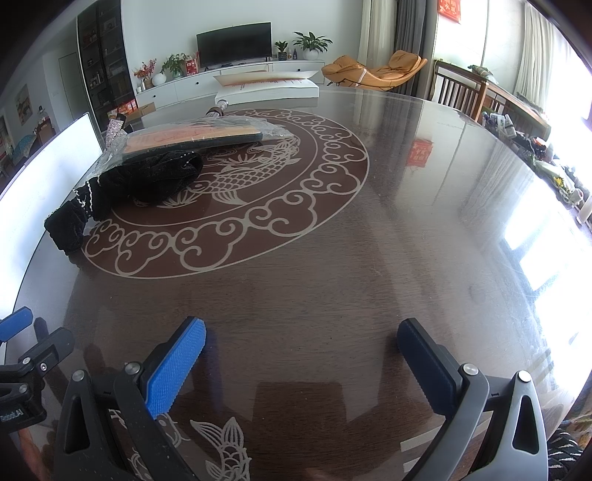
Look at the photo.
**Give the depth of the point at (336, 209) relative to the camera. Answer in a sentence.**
Looking through the camera, the point at (336, 209) is about 173 millimeters away.

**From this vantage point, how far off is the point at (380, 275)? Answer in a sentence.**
The z-distance from the camera to the point at (380, 275) is 137 millimeters.

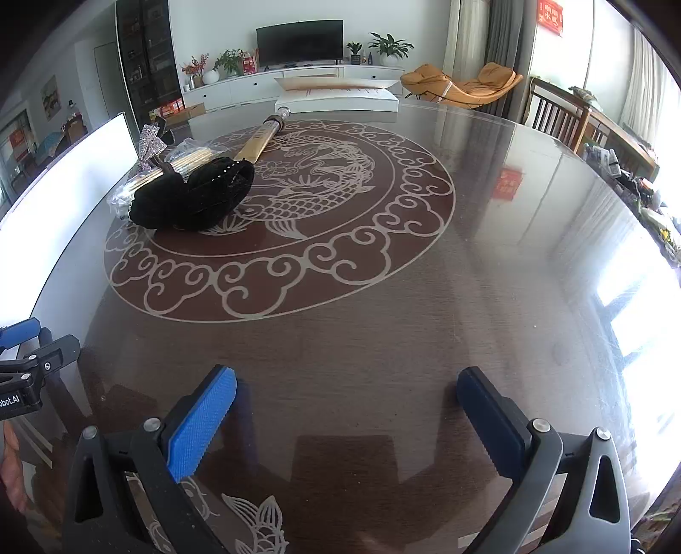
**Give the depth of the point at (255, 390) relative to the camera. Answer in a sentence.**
Looking through the camera, the point at (255, 390) is about 113 millimeters away.

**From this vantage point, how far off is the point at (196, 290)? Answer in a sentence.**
The z-distance from the camera to the point at (196, 290) is 146 millimeters.

